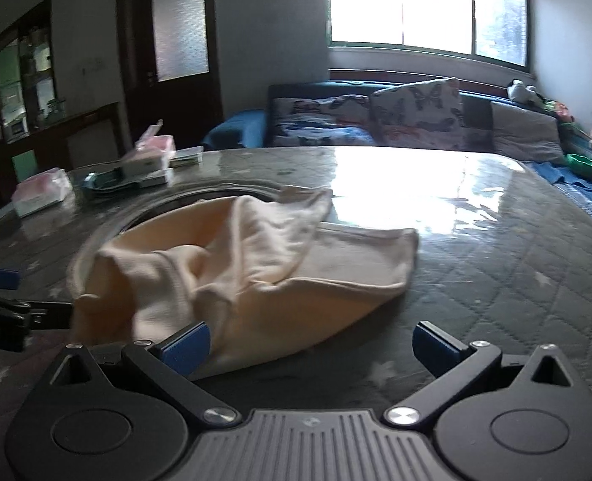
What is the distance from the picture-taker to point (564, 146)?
1676 millimetres

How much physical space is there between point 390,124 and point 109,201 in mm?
1785

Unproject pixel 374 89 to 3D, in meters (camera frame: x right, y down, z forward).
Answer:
(0.513, -1.008, 1.859)

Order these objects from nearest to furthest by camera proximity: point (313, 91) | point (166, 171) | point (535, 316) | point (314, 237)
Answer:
point (535, 316) < point (314, 237) < point (166, 171) < point (313, 91)

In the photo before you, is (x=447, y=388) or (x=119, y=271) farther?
(x=119, y=271)

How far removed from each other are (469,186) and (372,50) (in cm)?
248.5

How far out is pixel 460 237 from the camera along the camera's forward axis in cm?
31.7

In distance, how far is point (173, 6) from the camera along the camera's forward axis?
1.947 meters

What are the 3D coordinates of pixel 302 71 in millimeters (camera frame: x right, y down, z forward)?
(35, -1184, 1955)

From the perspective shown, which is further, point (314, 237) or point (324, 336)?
point (314, 237)

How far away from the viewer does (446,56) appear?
2.253 metres

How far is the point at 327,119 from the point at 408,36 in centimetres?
145.4

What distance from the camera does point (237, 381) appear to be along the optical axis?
0.605 feet

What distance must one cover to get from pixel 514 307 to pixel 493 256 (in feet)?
0.268

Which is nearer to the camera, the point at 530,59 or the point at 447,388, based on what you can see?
the point at 447,388

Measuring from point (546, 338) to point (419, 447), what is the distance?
228mm

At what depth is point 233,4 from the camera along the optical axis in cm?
171.5

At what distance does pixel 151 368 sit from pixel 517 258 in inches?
13.52

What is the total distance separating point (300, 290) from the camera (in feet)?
0.686

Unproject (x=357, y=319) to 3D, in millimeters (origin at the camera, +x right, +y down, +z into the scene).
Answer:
(44, 56, 215)

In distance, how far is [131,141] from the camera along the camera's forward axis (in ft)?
7.697

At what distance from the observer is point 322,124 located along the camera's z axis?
1.869 metres

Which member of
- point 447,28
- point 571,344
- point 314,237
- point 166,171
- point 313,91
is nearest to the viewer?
point 571,344
